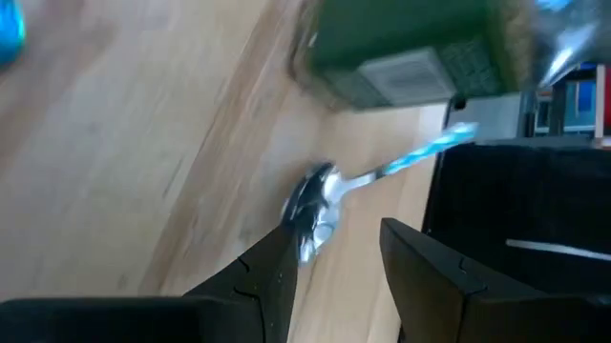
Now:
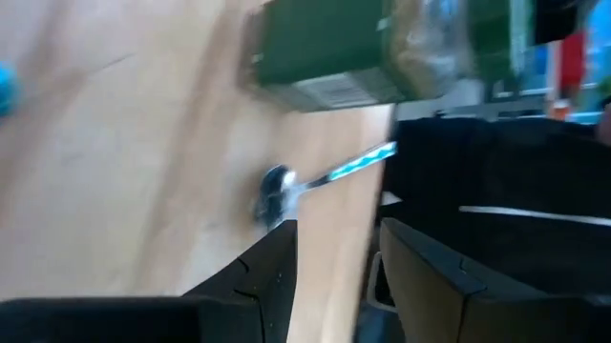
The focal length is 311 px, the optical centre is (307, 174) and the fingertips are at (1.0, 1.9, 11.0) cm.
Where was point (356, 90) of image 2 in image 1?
[432, 78]
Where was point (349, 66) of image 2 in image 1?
[443, 36]
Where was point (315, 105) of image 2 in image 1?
[375, 100]
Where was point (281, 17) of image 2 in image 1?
out of view
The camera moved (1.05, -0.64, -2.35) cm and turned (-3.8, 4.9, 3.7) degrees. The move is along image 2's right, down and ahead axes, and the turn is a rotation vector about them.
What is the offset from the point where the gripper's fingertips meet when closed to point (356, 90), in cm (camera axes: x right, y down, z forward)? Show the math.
Match in image 1: (432, 78)
Lens distortion: small
Corrected for the turn = (432, 78) rotated by (3.8, -4.9, -3.7) degrees = (398, 51)
Disparity in x = 398 - 356 = 42 px
Pixels from centre = 398 - 307 = 91 px
Depth = (focal length × move right - pixels from centre × move ahead) / disparity = (311 × 1.05 - 91 × (-2.35)) / 42 = (326.55 - (-213.85)) / 42 = 540.4 / 42 = 12.9 cm
Right of the camera = (x - centre x) × depth / focal length = (356 - 307) × 12.9 / 311 = 2.0 cm
Down from the camera = (y - centre y) × depth / focal length = (90 - 174) × 12.9 / 311 = -3.5 cm
From the fingertips = (right, down, depth) - fingertips = (2.0, -3.5, 12.9) - (1.0, 1.9, 11.0) = (1.0, -5.4, 1.9) cm
Between the fingers? no
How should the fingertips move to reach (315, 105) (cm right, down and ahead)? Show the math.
Match in image 1: (375, 100)
Lens distortion: small
Corrected for the turn = (375, 100) rotated by (3.8, -4.9, -3.7) degrees = (343, 76)
Disparity in y = 76 - 105 = -29 px
Pixels from centre = 76 - 174 = -98 px
Depth = (focal length × move down - pixels from centre × move ahead) / disparity = (311 × (-0.64) - (-98) × (-2.35)) / (-29) = (-199.04 - 230.3) / (-29) = -429.34 / (-29) = 14.8 cm
Right of the camera = (x - centre x) × depth / focal length = (315 - 307) × 14.8 / 311 = 0.4 cm
Down from the camera = (y - centre y) × depth / focal length = (105 - 174) × 14.8 / 311 = -3.3 cm
From the fingertips = (right, down, depth) - fingertips = (0.4, -3.3, 14.8) - (1.0, 1.9, 11.0) = (-0.6, -5.2, 3.8) cm
Between the fingers? no
